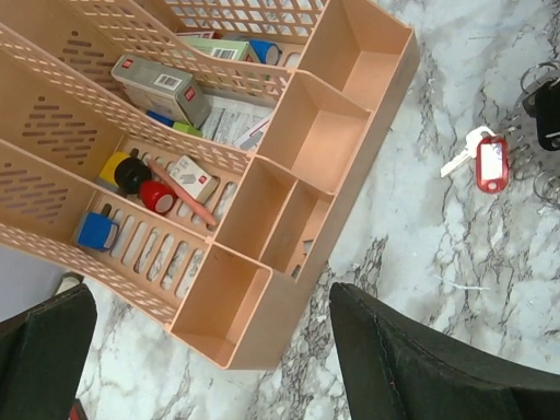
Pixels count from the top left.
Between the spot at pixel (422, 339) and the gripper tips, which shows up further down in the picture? the spot at pixel (422, 339)
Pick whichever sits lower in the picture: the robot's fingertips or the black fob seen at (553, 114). the robot's fingertips
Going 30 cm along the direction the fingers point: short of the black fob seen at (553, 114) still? no
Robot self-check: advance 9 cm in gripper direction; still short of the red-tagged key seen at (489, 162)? yes
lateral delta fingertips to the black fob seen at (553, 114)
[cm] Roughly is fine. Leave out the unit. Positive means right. 25
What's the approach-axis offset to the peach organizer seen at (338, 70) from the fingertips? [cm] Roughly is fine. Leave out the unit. 31
